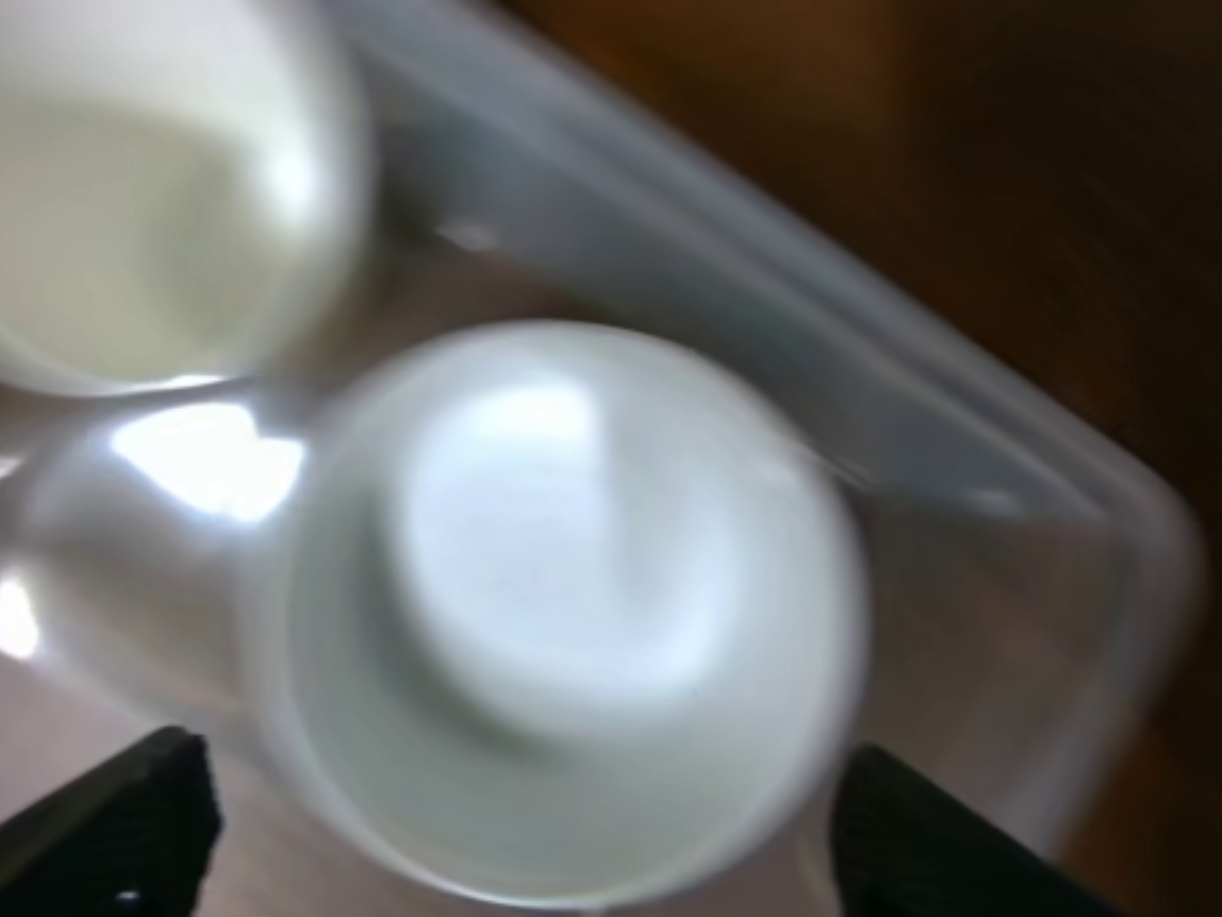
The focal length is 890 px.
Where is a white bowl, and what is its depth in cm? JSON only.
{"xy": [559, 613], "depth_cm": 21.5}
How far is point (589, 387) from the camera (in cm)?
17.5
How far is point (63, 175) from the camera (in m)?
0.165
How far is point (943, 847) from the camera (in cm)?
7.1
